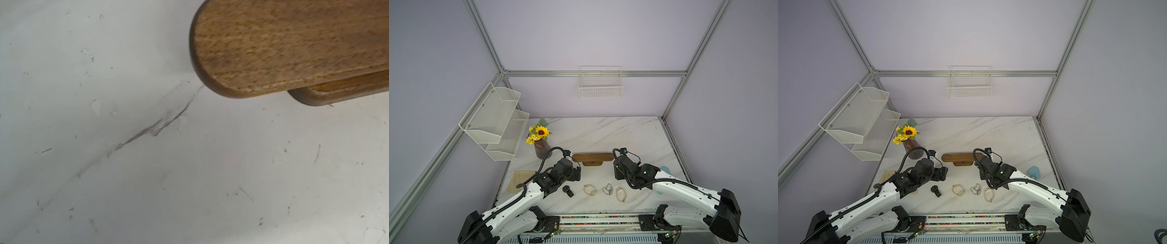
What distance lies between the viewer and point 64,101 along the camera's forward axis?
9.07 inches

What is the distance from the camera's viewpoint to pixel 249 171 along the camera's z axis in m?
0.21

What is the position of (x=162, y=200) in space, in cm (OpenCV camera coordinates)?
(-1.7, 4.5, 21.4)

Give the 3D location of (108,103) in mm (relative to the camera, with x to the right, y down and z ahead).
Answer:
(-53, -12, 228)

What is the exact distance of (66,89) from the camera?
9.13 inches

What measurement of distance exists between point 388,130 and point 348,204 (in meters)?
0.06

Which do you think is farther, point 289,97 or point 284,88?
point 289,97

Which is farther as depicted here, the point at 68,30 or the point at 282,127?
the point at 68,30

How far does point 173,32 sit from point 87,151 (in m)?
0.09

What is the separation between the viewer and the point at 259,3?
144 mm

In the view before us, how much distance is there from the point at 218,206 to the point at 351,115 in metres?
0.11

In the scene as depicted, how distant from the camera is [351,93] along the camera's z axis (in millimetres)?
210

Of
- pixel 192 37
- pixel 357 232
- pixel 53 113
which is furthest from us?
pixel 53 113

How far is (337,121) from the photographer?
217mm

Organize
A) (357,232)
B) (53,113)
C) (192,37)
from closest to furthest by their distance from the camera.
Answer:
(192,37), (357,232), (53,113)

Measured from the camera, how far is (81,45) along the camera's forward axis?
0.780ft

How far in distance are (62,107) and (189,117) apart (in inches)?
3.16

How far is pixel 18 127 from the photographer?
0.749 ft

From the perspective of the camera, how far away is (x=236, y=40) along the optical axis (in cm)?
14.4

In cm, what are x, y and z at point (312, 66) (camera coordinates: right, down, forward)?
(5.6, -2.5, 14.5)

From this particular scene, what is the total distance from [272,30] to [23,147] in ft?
0.55

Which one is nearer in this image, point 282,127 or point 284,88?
point 284,88

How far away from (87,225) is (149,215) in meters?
0.04
